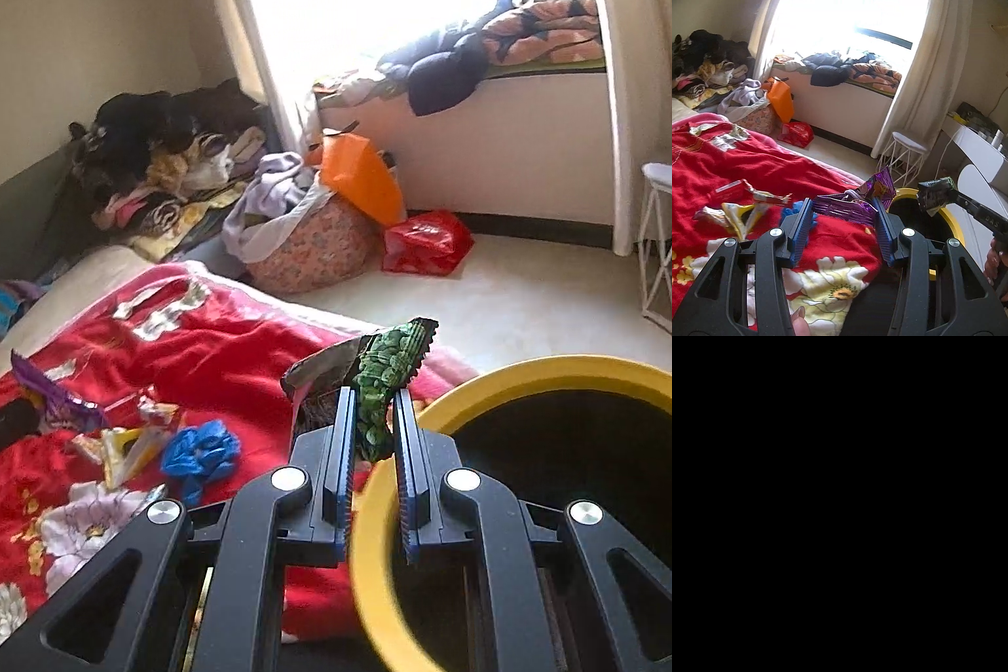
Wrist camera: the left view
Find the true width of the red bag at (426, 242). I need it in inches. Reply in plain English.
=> In reality, the red bag at (426, 242) is 14.3 in wide.
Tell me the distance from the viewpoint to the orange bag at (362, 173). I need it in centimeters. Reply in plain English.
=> From the lens, the orange bag at (362, 173) is about 153.3 cm away.
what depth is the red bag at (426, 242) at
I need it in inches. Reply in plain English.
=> Along the camera's viewing axis, the red bag at (426, 242) is 59.6 in out.
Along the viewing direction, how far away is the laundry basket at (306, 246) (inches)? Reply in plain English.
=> The range from the camera to the laundry basket at (306, 246) is 60.7 in.
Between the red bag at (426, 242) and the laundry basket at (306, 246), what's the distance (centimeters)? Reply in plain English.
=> Straight-line distance, the red bag at (426, 242) to the laundry basket at (306, 246): 46.5 cm.
